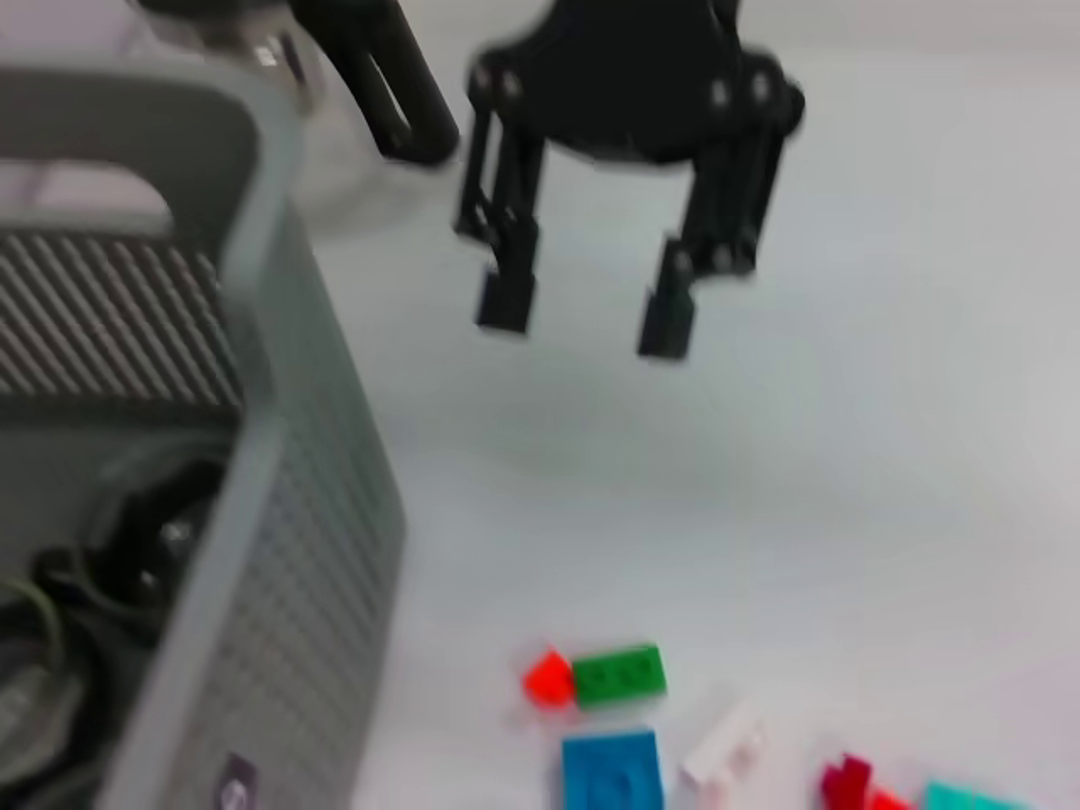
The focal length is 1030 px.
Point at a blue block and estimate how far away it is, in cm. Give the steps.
Pixel: (610, 772)
Edge pixels: (564, 773), (659, 770)
Apparent size = √((659 − 564)² + (773 − 770)²) = 95 px
True size ≈ 3.1 cm
Depth = focal length × true size / apparent size = 1030 × 3.1 / 95 = 33.6 cm
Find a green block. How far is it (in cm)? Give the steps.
Pixel: (628, 674)
Edge pixels: (576, 684), (662, 668)
Apparent size = √((662 − 576)² + (684 − 668)²) = 87 px
True size ≈ 3.0 cm
Depth = focal length × true size / apparent size = 1030 × 3.0 / 87 = 35.5 cm
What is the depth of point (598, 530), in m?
0.400
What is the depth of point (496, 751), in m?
0.356
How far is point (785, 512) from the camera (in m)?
0.394
